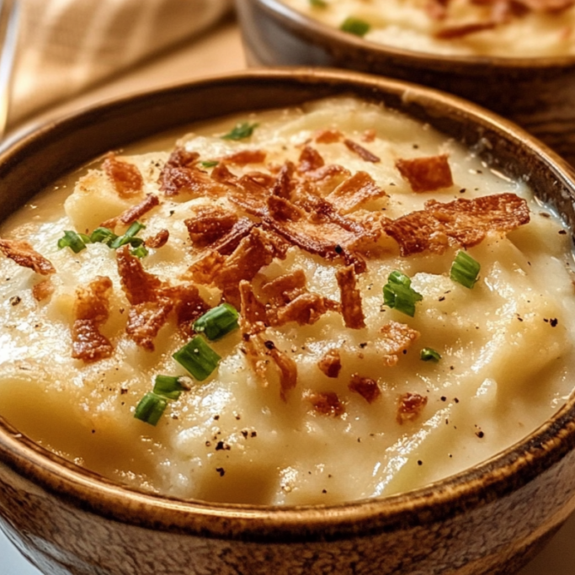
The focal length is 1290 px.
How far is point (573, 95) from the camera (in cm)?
32.9
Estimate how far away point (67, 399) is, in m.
0.229
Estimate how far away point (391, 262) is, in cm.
25.4
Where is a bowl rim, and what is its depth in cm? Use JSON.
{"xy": [289, 518], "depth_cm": 19.9}
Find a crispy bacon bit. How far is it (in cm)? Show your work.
Location: (457, 222)
Edge pixels: (386, 232), (527, 207)
Size in the image = sqrt((527 - 386)^2 + (232 - 207)^2) = 143 px
Real size: about 2.9 cm
Depth = focal length * real size / size in the image = 1290 * 2.9 / 143 = 26.2 cm
